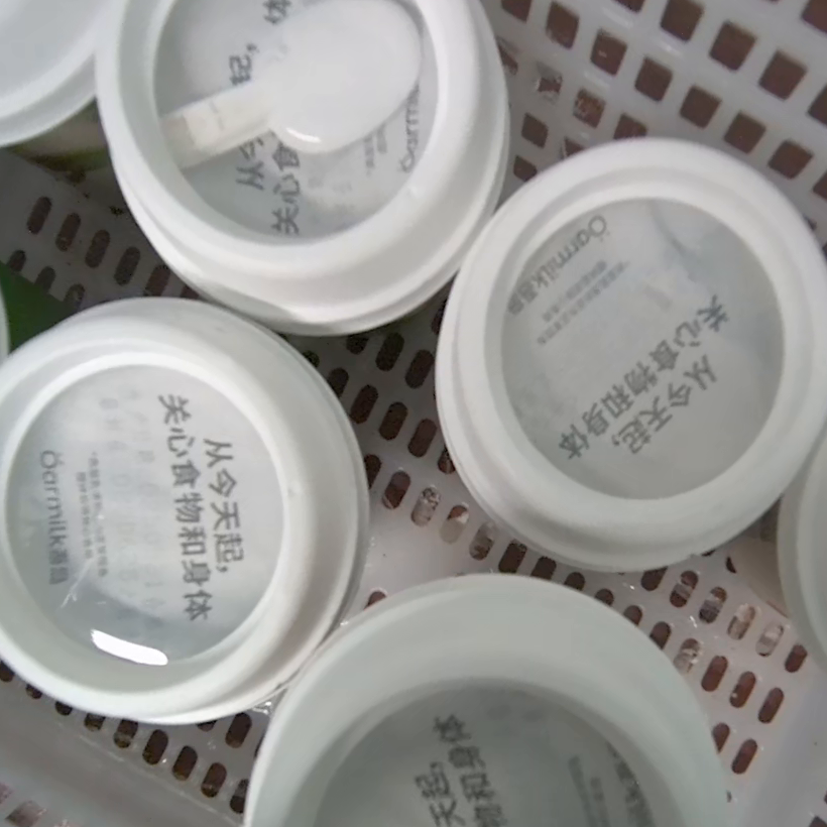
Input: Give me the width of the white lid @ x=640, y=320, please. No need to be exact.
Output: Roughly 7 cm.
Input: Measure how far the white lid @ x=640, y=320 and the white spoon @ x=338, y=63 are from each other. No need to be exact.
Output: Roughly 7 cm.
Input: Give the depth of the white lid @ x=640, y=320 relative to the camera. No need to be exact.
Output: Roughly 12 cm.
